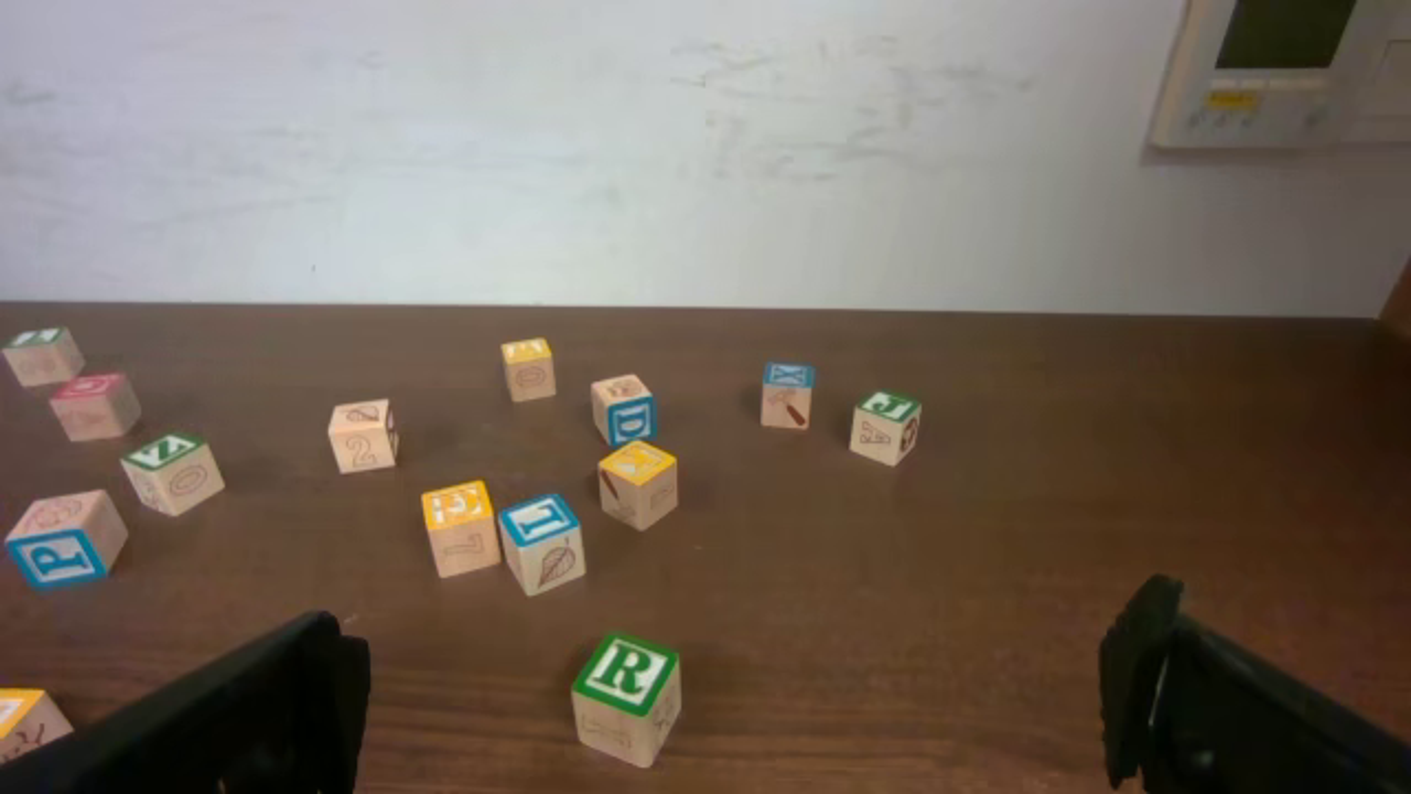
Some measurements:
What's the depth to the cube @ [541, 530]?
32.8 centimeters.
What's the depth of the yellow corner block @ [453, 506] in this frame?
34.2 centimeters.
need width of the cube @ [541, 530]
3.7 centimeters.
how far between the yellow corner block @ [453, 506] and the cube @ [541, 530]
4.8 centimeters.
